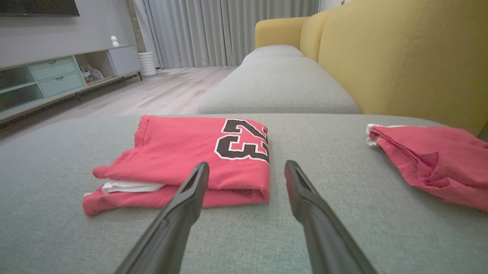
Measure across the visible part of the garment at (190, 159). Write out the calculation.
Real size ~ 20.7 cm
Edge pixels: (95, 167), (269, 154)
Apparent size = sqrt((269 - 95)**2 + (167 - 154)**2) = 174 px
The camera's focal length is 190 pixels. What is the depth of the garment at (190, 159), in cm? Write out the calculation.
Distance = focal length * real size / apparent size = 190 * 20.7 / 174 = 22.6 cm
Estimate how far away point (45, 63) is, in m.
1.513
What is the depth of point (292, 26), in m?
2.297
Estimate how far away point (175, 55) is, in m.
3.547
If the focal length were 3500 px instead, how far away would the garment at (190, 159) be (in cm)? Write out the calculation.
Distance = focal length * real size / apparent size = 3500 * 20.7 / 174 = 416.4 cm
